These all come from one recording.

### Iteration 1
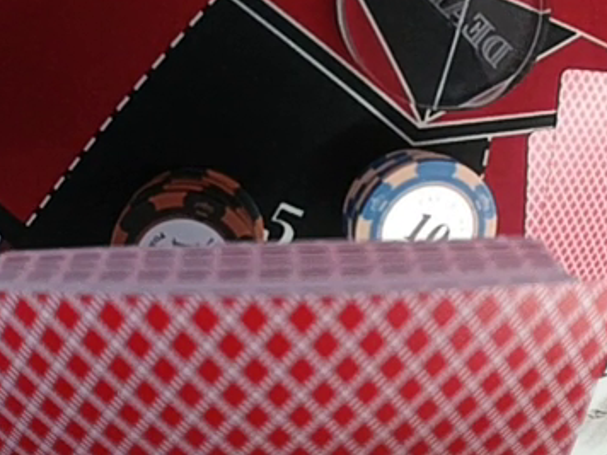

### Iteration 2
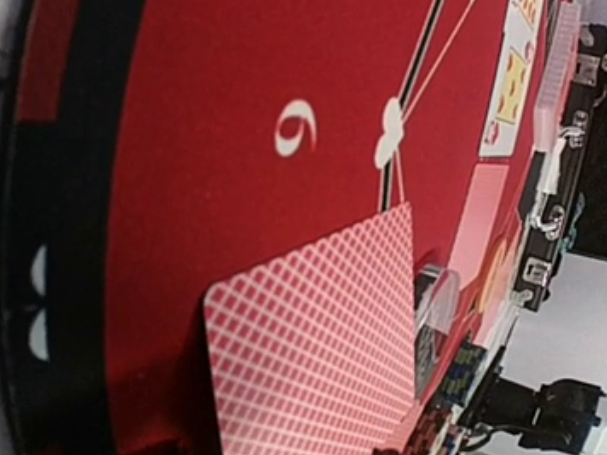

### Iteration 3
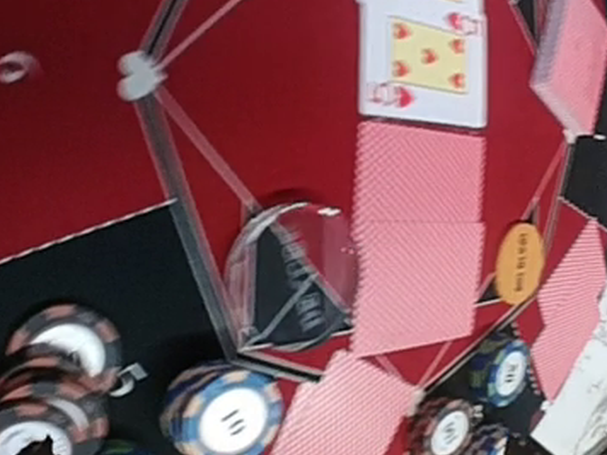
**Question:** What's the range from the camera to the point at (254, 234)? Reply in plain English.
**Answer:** 21.8 cm or so.

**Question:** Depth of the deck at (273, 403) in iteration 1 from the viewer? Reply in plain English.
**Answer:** Looks like 4.8 cm.

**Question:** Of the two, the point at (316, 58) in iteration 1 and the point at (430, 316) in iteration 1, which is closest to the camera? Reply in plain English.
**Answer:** The point at (430, 316) in iteration 1 is the nearer one.

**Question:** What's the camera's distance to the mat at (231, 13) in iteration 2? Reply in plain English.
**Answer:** 7.0 cm or so.

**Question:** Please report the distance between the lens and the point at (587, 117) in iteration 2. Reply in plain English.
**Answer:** The depth is 49.0 cm.

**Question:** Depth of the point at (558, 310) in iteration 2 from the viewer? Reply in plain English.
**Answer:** The point at (558, 310) in iteration 2 sits about 83.1 cm away.

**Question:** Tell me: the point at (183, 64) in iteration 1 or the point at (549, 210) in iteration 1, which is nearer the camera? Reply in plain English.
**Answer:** It looks like the point at (183, 64) in iteration 1 is nearer.

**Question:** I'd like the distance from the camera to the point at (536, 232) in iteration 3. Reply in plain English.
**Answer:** 33.2 cm, roughly.

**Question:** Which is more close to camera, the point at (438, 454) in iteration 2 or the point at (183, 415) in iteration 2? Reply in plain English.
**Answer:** The point at (183, 415) in iteration 2.

